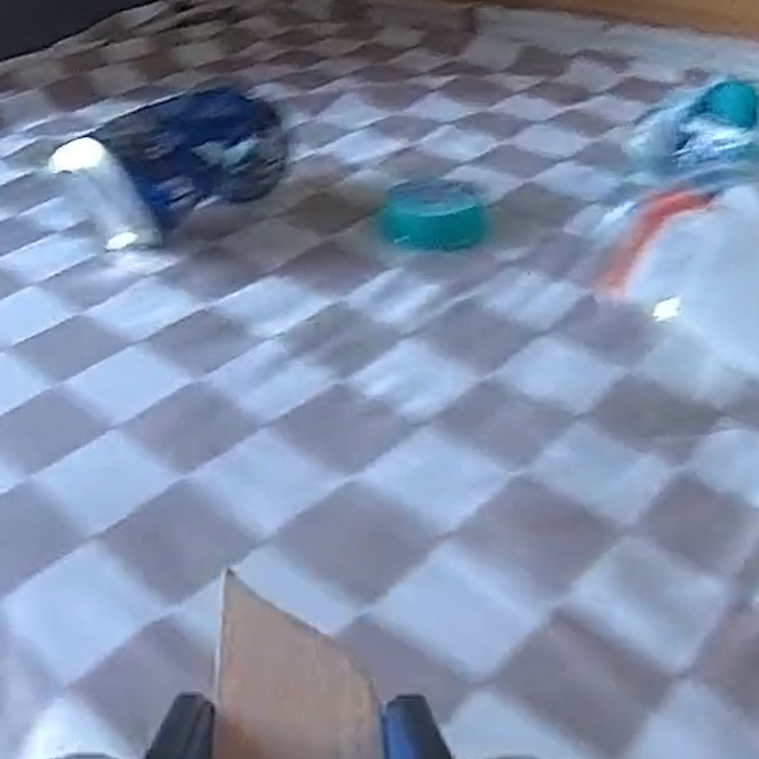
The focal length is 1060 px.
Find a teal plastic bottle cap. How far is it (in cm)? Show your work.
Position in the image: (422, 215)
Edges: (378, 214), (486, 214)
Span in the image = 486 - 378 = 108 px
Real span ≈ 4.8 cm
Depth = focal length × real span / span in the image = 1060 × 4.8 / 108 = 47.1 cm
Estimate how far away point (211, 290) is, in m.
0.436
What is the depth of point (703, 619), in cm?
26.7
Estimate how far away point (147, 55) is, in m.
0.743
